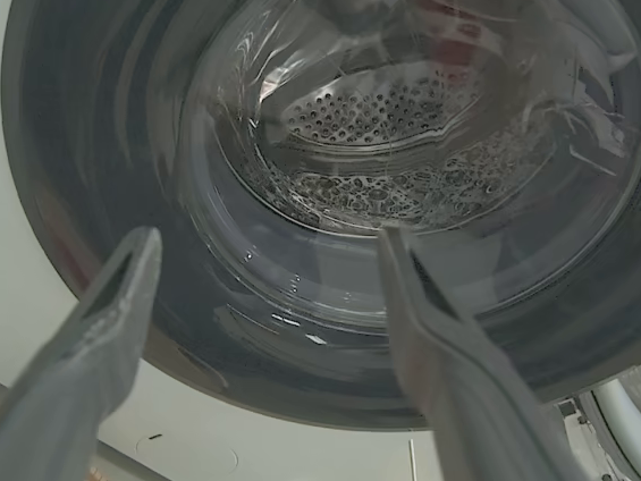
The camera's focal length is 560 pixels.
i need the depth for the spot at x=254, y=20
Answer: about 30.8 cm
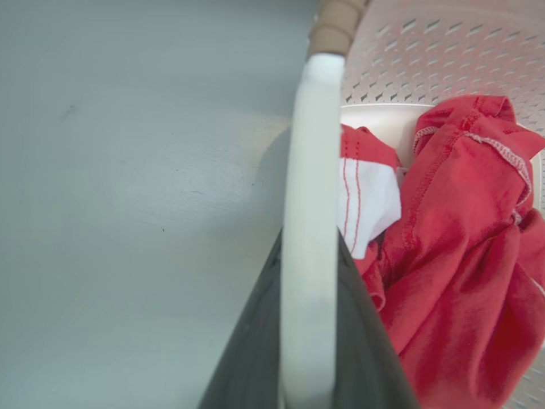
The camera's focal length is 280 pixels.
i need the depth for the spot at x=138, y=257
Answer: about 20.5 cm
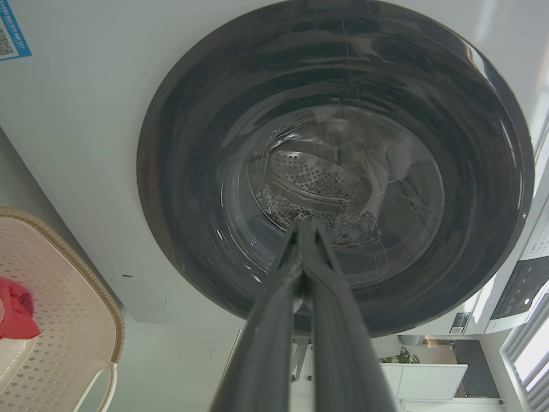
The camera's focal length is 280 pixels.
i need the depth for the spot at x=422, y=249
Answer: about 36.2 cm
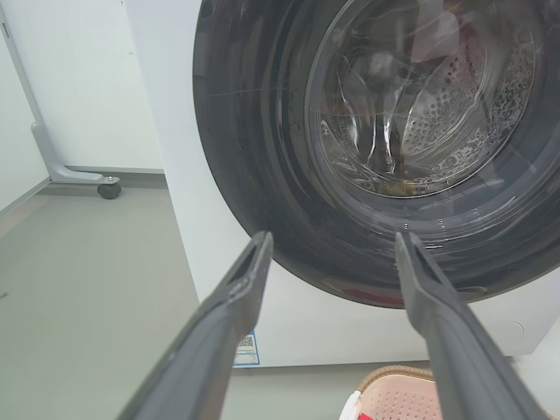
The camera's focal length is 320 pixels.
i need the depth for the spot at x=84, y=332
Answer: about 63.8 cm
